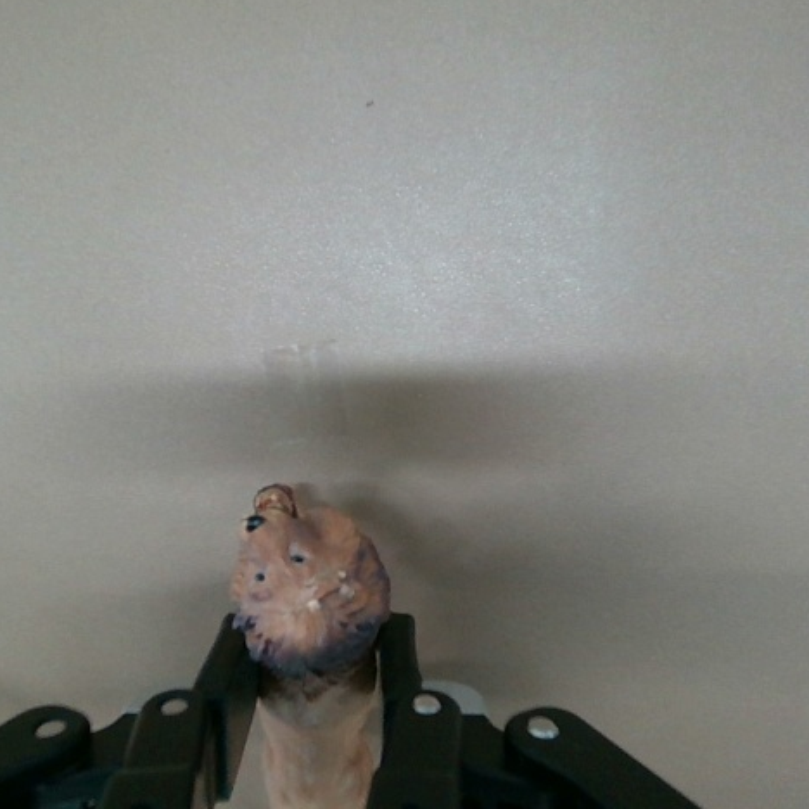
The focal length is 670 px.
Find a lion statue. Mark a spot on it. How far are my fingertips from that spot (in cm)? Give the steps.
Where the fingertips would meet: at (316, 654), depth ~ 16.4 cm
Lion statue: at (305, 588), depth ~ 14.2 cm
Forward = object depth - fingertip depth = 14.2 - 16.4 = -2.2 cm
Right of the fingertips ~ -0.1 cm
Down from the fingertips ~ -2.3 cm
Straight-line distance = sqrt(forward**2 + right**2 + down**2) = sqrt((-2.2)**2 + (-0.1)**2 + (-2.3)**2) = 3.2 cm
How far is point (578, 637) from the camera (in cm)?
20.7
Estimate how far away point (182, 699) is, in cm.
11.9
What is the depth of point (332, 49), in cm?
19.1
